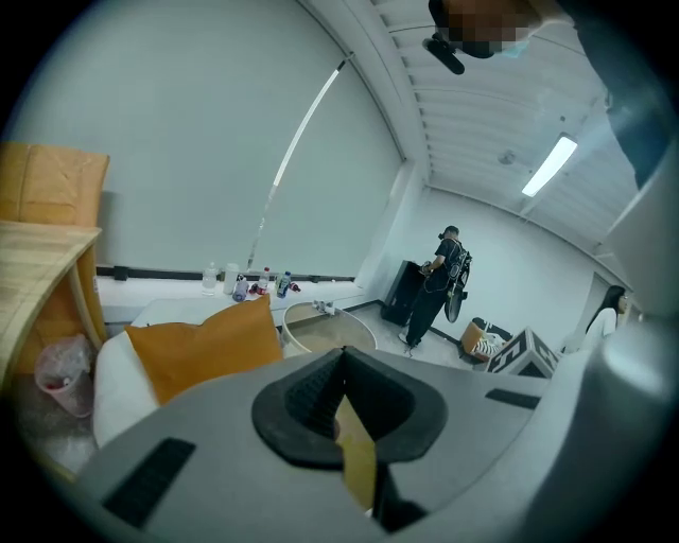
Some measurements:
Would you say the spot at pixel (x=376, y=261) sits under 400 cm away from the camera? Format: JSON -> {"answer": true}
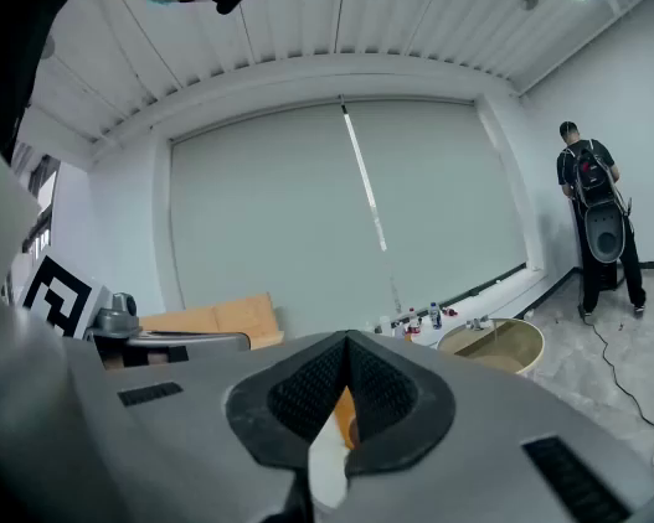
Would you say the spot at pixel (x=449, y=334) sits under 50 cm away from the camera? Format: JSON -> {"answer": false}
